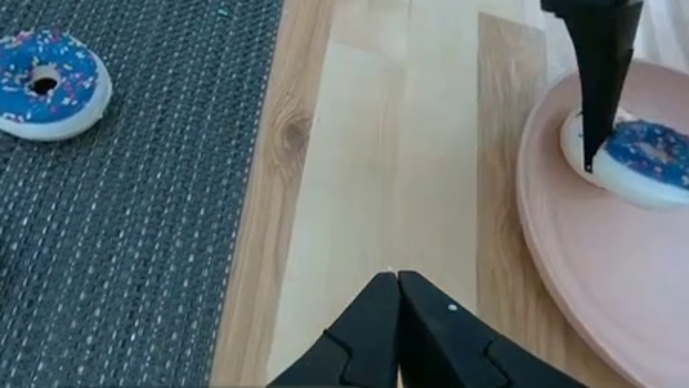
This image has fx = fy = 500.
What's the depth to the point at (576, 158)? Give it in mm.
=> around 268 mm
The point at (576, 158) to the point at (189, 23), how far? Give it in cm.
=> around 21.8 cm
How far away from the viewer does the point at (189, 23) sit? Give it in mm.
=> around 262 mm
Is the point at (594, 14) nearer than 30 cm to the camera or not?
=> yes
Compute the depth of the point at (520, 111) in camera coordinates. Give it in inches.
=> around 11.5 in
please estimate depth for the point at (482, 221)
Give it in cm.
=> around 25.2 cm
